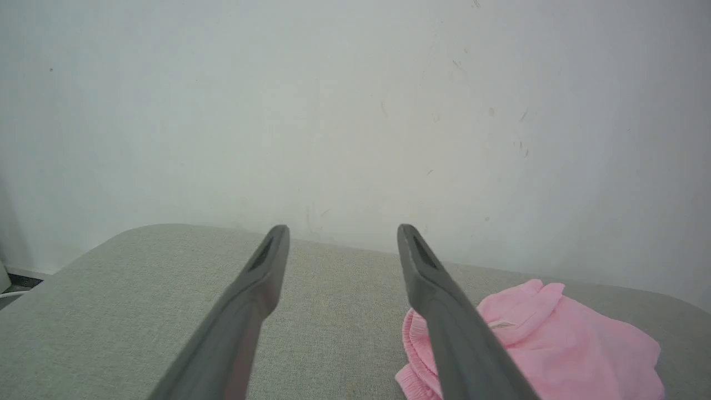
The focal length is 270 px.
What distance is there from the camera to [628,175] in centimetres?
56.1

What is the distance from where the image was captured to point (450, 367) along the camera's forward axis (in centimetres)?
6.1

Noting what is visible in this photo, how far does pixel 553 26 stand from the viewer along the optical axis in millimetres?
455

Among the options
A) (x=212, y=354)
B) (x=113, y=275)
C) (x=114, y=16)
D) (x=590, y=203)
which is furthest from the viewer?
(x=590, y=203)

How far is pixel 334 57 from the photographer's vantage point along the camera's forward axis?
0.490 meters

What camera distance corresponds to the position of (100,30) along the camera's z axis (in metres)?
0.480

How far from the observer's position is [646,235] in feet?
2.024

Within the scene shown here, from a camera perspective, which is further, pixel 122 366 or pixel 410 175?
pixel 410 175

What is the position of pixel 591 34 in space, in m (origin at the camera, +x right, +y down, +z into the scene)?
(0.418, -0.312, 0.457)

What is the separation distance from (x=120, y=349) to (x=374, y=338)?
237 millimetres

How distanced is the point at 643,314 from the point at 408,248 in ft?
1.894

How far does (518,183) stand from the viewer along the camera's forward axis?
1.886ft

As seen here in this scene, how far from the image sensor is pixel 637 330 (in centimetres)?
32.1

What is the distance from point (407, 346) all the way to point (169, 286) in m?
0.279

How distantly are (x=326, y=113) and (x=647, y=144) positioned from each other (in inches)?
26.04

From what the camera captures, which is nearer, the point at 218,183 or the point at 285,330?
the point at 285,330

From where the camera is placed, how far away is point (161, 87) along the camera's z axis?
52.0 cm

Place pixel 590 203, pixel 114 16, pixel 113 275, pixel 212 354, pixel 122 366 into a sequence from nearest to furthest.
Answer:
pixel 212 354 → pixel 122 366 → pixel 113 275 → pixel 114 16 → pixel 590 203

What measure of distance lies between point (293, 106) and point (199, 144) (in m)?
0.218

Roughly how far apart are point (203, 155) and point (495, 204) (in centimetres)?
63.7

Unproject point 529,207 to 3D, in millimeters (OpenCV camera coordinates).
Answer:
(386, -8, 596)

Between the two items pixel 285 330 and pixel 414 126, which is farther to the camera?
pixel 414 126

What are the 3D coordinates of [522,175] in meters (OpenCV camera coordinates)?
(0.353, -0.075, 0.569)
